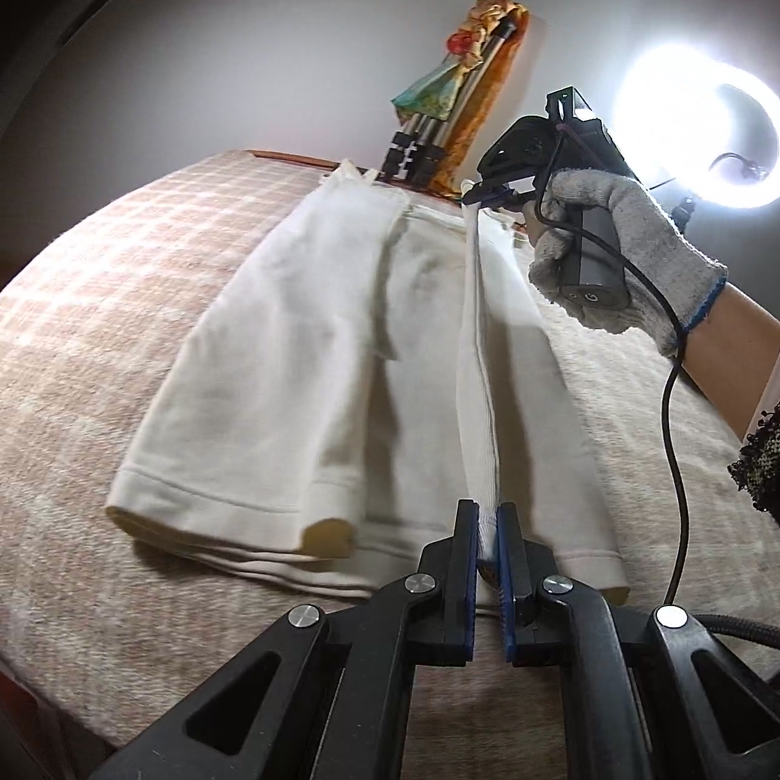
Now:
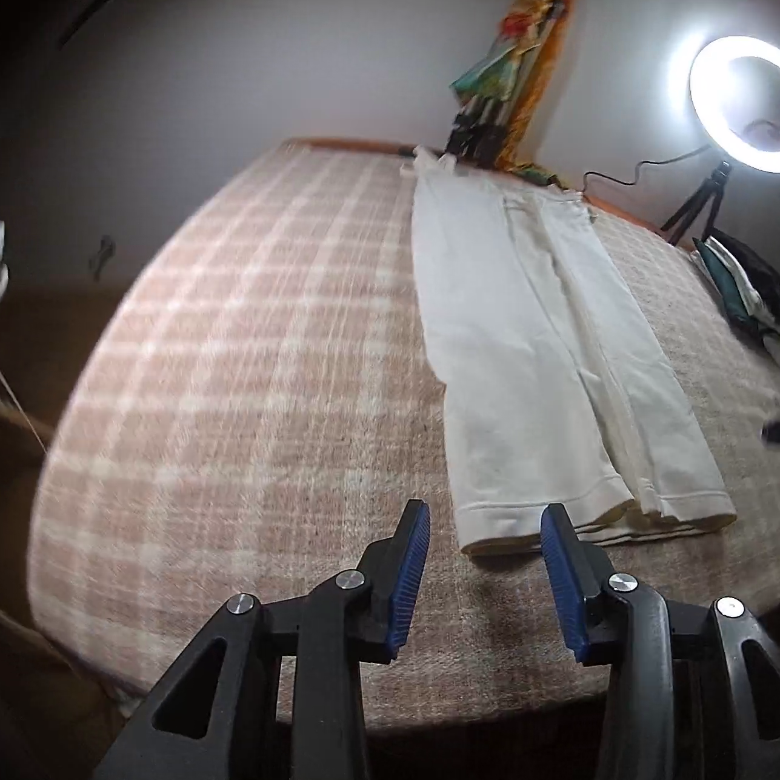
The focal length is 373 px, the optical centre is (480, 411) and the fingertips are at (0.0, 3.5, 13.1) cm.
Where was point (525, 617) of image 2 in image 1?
[166, 644]
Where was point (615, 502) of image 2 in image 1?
[313, 520]
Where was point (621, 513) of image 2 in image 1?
[347, 547]
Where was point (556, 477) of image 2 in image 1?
[269, 475]
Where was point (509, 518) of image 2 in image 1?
[165, 499]
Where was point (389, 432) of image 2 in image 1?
[129, 388]
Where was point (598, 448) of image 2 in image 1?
[330, 443]
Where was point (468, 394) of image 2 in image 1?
[209, 356]
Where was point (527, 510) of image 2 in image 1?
[198, 500]
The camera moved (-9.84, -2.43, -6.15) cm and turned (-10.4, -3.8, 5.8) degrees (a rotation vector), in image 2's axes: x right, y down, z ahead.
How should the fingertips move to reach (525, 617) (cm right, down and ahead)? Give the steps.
Same point in image 1: (166, 644)
Lens distortion: too large to triangulate
Depth by eye ≈ 14.1 cm
Right of the camera ≈ 1.9 cm
Down from the camera ≈ 8.8 cm
From the fingertips = (right, down, depth) - fingertips = (1.9, 8.8, 14.1) - (0.0, 3.5, 13.1) = (1.9, 5.3, 1.0) cm
Between the fingers? no
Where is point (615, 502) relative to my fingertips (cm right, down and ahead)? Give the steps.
Same point in image 1: (313, 520)
Lens distortion: large, but it has little effect on this depth
Without the rotation = (313, 520) rotated by (10.4, 3.8, -5.8) degrees = (355, 462)
Parallax in x = 355 - 615 = -260 px
Pixels from centre = 355 - 480 = -125 px
Depth = (focal length × move right - pixels from centre × move ahead) / parallax = (373 × (-9.84) - (-125) × (-6.15)) / (-260) = (-3670.32 - 768.75) / (-260) = -4439.07 / (-260) = 17.1 cm
Right of the camera ≈ 6.6 cm
Down from the camera ≈ 4.5 cm
From the fingertips = (right, down, depth) - fingertips = (6.6, 4.5, 17.1) - (0.0, 3.5, 13.1) = (6.6, 1.0, 4.0) cm
Between the fingers? no
